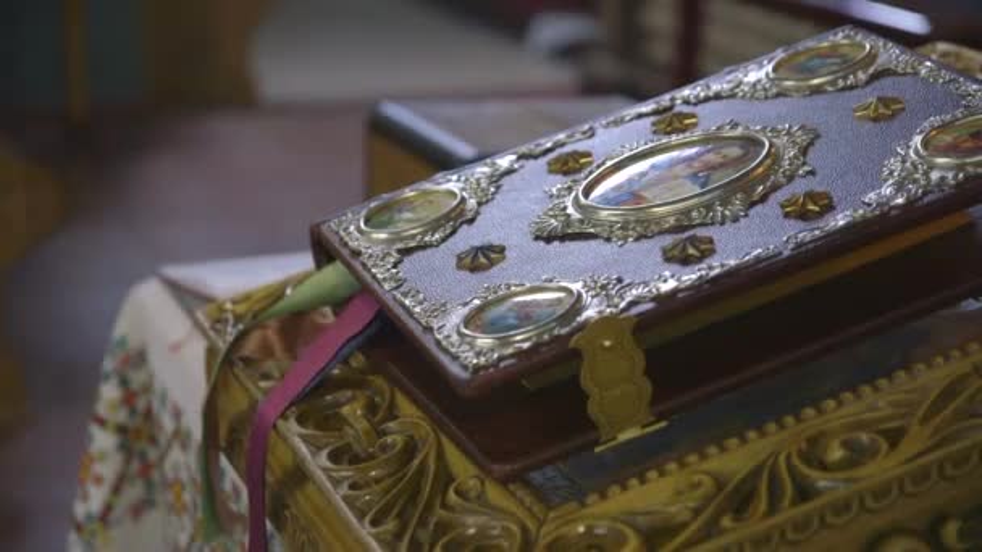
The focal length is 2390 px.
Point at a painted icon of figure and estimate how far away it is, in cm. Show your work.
Position in the image: (680, 175)
Opposite edges: (593, 202), (761, 146)
Apparent size = √((761 - 593)² + (202 - 146)²) = 177 px
True size ≈ 7.9 cm
Depth = focal length × true size / apparent size = 2390 × 7.9 / 177 = 106.7 cm
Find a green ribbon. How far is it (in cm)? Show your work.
Position in the image: (296, 301)
Opposite edges: (202, 530), (335, 262)
Apparent size = √((335 - 202)² + (530 - 262)²) = 299 px
True size ≈ 14.1 cm
Depth = focal length × true size / apparent size = 2390 × 14.1 / 299 = 112.7 cm
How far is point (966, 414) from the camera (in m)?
0.97
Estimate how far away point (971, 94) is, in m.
1.06
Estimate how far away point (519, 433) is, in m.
0.97
